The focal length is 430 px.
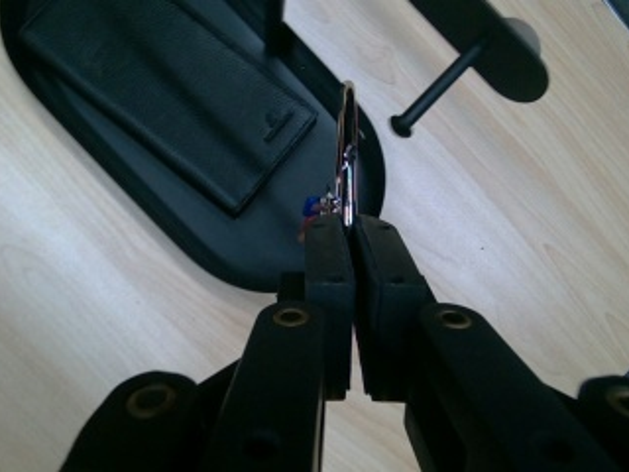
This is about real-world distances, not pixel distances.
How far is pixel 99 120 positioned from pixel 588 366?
0.415 meters

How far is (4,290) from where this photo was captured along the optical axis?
29.4cm

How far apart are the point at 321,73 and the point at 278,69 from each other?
0.104ft

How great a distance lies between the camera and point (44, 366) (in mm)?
296

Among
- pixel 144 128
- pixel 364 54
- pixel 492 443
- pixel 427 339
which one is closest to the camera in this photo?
pixel 492 443

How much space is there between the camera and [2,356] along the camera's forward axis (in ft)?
0.962

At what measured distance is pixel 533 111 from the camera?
1.104ft

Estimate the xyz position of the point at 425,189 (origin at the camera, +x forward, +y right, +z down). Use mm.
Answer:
(326, 85, -35)

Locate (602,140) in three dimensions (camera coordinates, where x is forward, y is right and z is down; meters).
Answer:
(0.342, 0.231, -0.077)

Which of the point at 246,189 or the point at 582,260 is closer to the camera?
the point at 246,189

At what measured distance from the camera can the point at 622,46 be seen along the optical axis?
345mm

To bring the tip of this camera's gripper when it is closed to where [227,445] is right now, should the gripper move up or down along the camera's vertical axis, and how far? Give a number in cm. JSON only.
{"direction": "down", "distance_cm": 1.7}

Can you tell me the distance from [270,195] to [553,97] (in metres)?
0.238

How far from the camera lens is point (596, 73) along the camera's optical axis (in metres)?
0.342

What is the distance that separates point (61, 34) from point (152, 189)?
11.7 centimetres

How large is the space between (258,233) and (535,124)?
233 mm

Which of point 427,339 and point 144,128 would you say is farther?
point 144,128

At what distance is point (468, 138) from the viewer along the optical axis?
0.331 m

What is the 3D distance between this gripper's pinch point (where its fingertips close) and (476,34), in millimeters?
91

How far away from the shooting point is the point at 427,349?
70mm

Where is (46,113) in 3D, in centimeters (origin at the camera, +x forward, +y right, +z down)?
(29.8, -18.9, -8.7)

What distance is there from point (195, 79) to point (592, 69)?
12.27 inches

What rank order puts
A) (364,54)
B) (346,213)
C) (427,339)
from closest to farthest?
(427,339) < (346,213) < (364,54)

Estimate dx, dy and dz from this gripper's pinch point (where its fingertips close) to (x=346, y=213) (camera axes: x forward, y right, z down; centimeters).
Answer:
(0.6, 0.1, -1.3)

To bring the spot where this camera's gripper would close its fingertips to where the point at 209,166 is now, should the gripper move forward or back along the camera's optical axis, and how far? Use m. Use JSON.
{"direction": "forward", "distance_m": 0.187}

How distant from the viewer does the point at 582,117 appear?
0.341 meters
